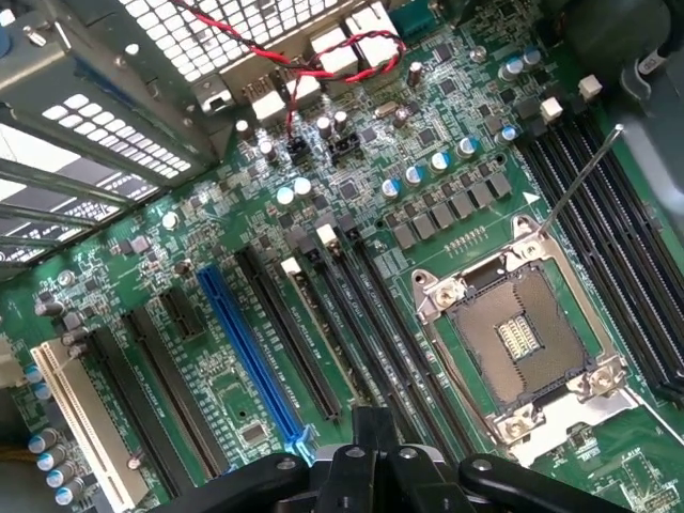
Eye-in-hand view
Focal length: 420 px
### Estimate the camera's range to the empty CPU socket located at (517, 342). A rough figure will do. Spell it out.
two hundred three millimetres

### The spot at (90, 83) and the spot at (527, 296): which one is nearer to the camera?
the spot at (90, 83)

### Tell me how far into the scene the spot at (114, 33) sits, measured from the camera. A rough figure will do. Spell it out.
one hundred twenty-four millimetres

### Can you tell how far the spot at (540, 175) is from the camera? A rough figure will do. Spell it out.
one hundred ninety-nine millimetres

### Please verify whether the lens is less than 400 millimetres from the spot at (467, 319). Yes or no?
yes

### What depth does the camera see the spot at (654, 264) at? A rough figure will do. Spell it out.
two hundred one millimetres

